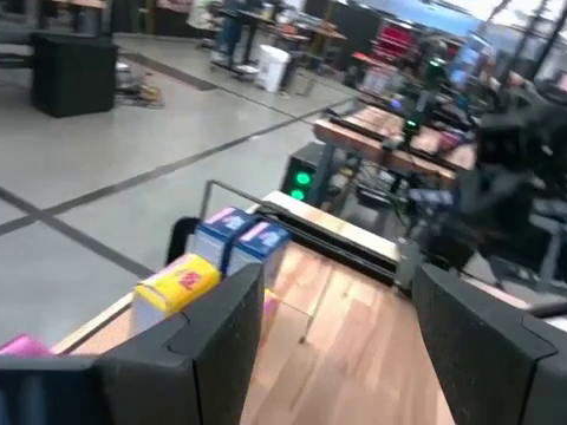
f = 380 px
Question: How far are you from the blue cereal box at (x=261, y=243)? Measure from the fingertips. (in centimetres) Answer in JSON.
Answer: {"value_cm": 33.9}

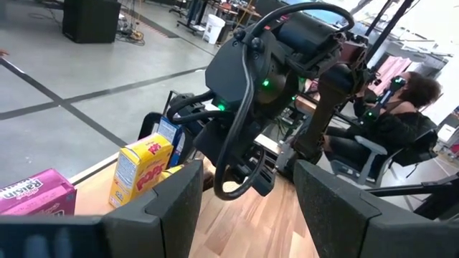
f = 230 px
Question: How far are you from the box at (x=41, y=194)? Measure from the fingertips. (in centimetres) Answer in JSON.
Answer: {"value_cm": 23.6}

